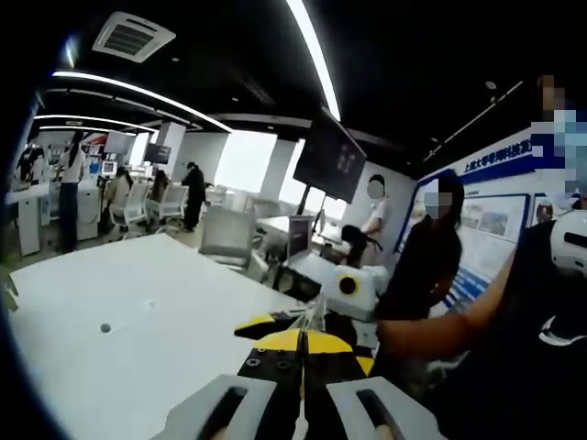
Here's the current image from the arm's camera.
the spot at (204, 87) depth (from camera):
239 centimeters
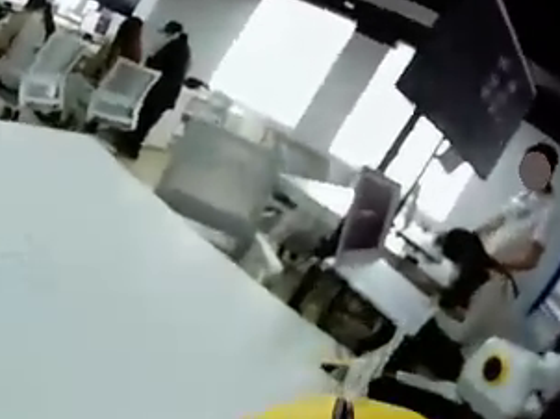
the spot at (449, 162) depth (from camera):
166 centimeters
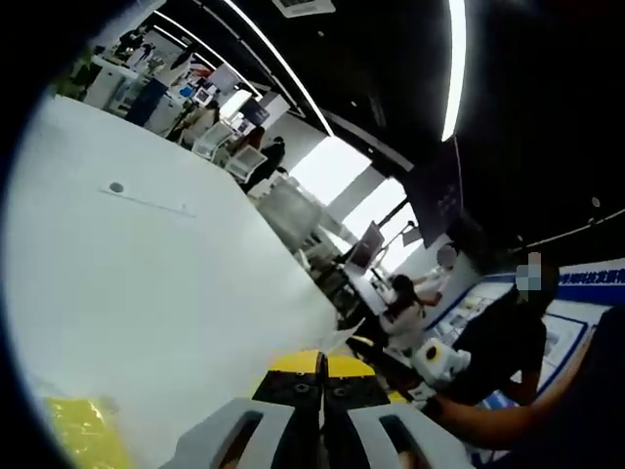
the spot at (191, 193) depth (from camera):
52 centimeters
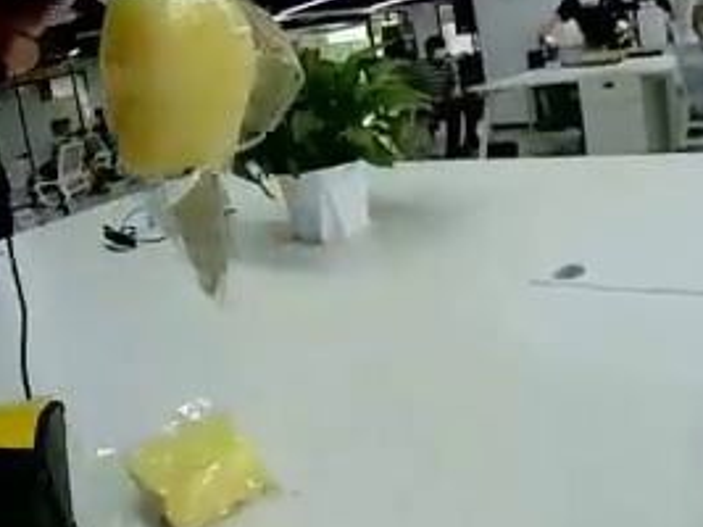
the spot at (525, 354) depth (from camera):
52 centimeters
